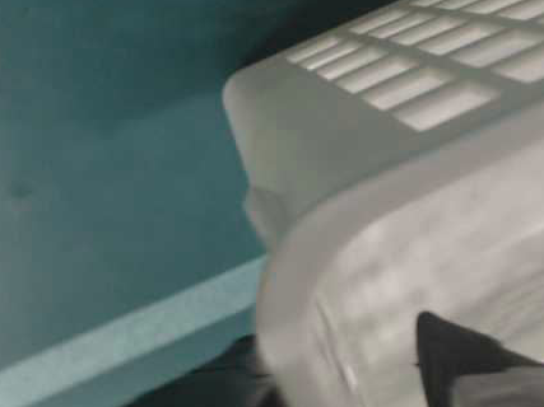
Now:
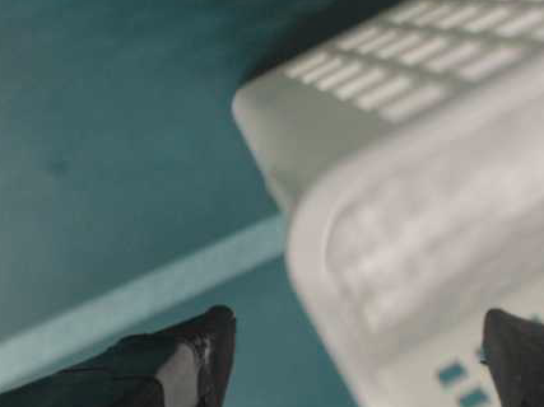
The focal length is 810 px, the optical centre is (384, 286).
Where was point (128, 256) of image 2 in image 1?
[101, 295]
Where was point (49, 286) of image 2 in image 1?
[8, 327]
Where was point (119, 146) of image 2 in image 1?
[93, 172]
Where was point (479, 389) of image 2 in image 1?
out of view
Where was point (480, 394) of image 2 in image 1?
out of view
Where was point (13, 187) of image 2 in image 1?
out of view
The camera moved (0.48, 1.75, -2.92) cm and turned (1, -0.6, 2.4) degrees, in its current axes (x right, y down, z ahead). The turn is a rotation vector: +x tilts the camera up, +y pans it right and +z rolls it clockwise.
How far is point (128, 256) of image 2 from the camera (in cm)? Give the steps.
Same point in image 1: (101, 295)
Lens distortion: small
With the camera's turn undone = (101, 295) rotated by (-1, 0.6, -2.4) degrees = (111, 321)
Shift in y = 321 − 256 = 65 px
Pixels from centre = 321 − 286 = 35 px
Depth = (focal length × move down − pixels from centre × move ahead) ÷ shift = (810 × 1.75 − 35 × (-2.92)) ÷ 65 = (1417.5 − (-102.2)) ÷ 65 = 1519.7 ÷ 65 = 23.4 cm
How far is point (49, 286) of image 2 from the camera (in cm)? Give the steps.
Same point in image 1: (8, 327)
Lens distortion: small
With the camera's turn undone = (8, 327) rotated by (-1, 0.6, -2.4) degrees = (20, 356)
Shift in y = 356 − 286 = 70 px
Pixels from centre = 356 − 286 = 70 px
Depth = (focal length × move down − pixels from centre × move ahead) ÷ shift = (810 × 1.75 − 70 × (-2.92)) ÷ 70 = (1417.5 − (-204.4)) ÷ 70 = 1621.9 ÷ 70 = 23.2 cm
